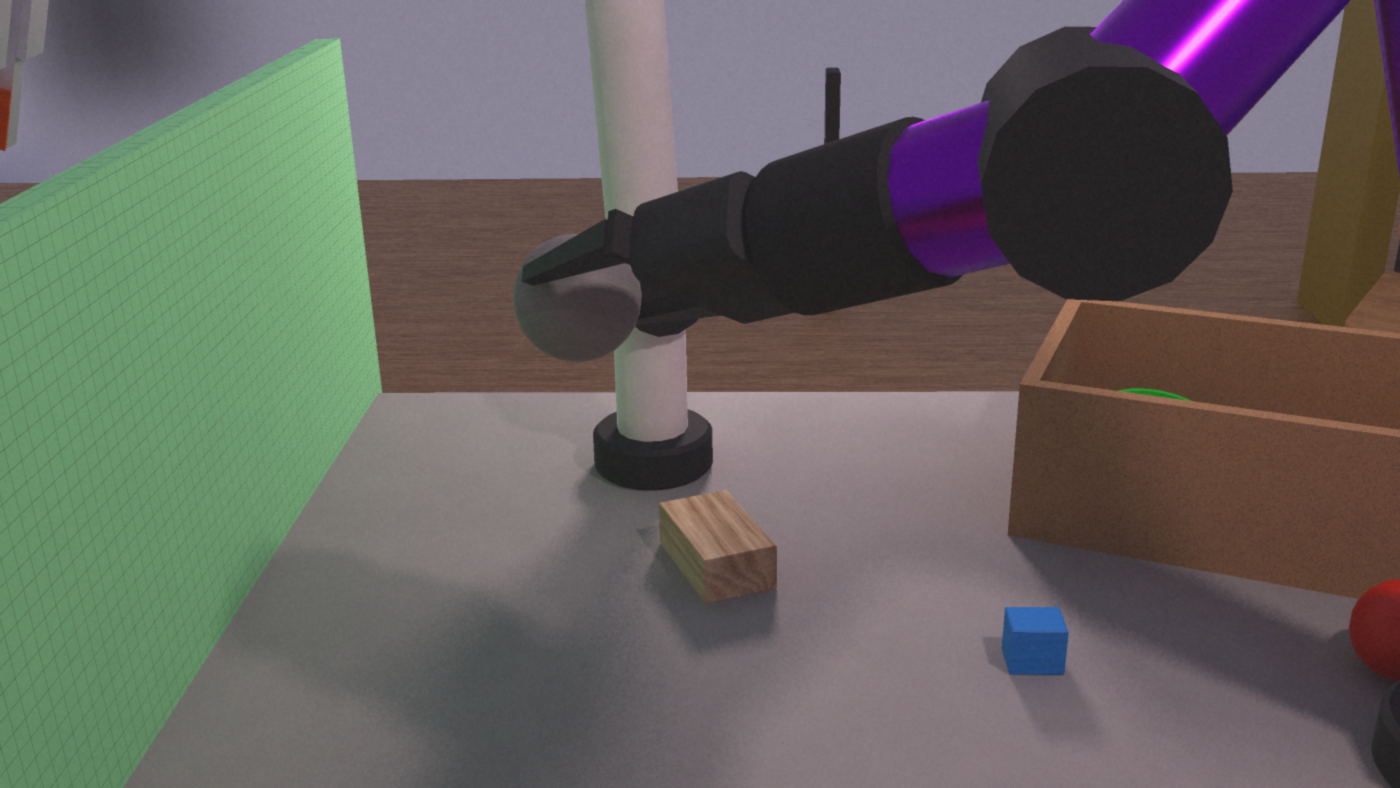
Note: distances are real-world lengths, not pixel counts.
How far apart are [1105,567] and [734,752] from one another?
329 mm

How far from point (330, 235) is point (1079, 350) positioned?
2.044 feet

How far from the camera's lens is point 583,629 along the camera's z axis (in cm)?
89.1

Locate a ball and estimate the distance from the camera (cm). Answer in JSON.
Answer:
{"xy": [578, 309], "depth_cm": 67.9}

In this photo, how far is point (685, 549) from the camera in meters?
0.938

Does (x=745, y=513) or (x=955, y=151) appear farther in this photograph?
(x=745, y=513)

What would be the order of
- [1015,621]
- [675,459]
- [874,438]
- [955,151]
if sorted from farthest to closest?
[874,438] → [675,459] → [1015,621] → [955,151]

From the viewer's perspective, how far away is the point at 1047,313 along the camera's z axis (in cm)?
401.7

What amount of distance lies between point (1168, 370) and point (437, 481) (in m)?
0.594

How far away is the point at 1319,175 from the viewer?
390.3cm

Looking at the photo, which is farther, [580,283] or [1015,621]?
[1015,621]

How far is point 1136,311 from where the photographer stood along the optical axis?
1087 millimetres

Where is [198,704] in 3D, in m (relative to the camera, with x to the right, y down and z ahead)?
(-0.303, 0.188, 0.823)

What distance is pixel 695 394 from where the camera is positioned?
1.246 metres

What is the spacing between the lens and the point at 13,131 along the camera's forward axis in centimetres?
84.1

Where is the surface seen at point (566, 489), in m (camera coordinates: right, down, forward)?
(-0.105, 0.075, 1.076)

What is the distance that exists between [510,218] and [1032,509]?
13.973 ft

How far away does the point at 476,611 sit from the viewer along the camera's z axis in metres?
0.913
